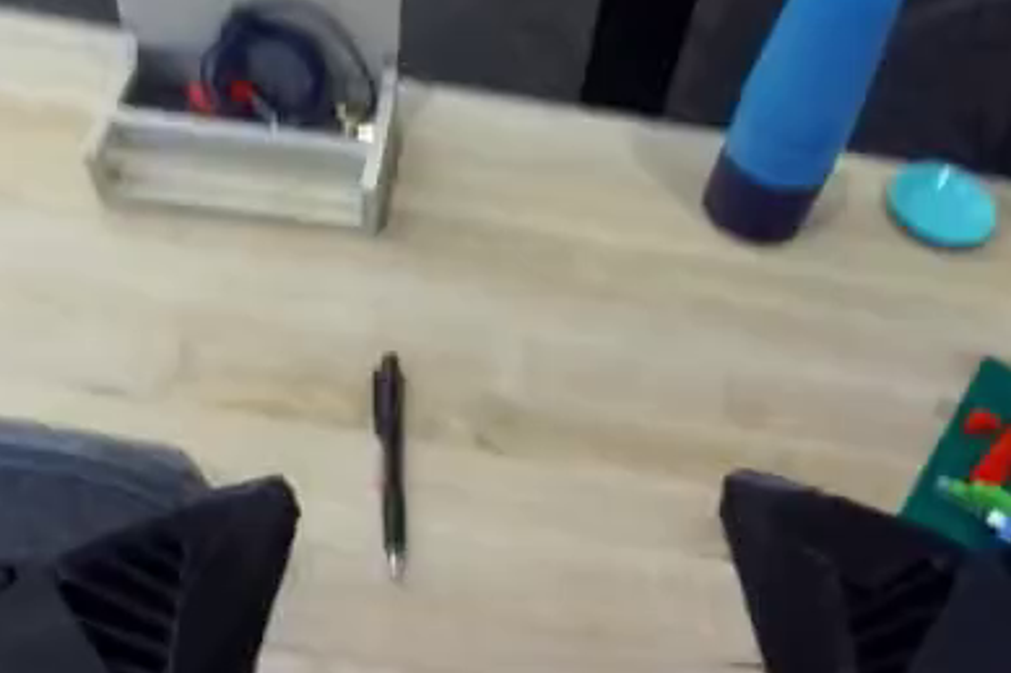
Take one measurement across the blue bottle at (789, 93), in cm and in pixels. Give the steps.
Physical span ≈ 7.3 cm
Edges: (746, 75), (855, 122)
Span in pixels = √((855 - 746)² + (122 - 75)²) = 119 px
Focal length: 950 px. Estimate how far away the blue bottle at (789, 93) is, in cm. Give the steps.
Depth = focal length × physical span / span in pixels = 950 × 7.3 / 119 = 58.3 cm
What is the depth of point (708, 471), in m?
0.561
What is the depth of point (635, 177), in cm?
68.6
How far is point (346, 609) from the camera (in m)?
0.493
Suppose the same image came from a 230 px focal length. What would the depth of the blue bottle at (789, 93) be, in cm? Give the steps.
Depth = focal length × physical span / span in pixels = 230 × 7.3 / 119 = 14.1 cm
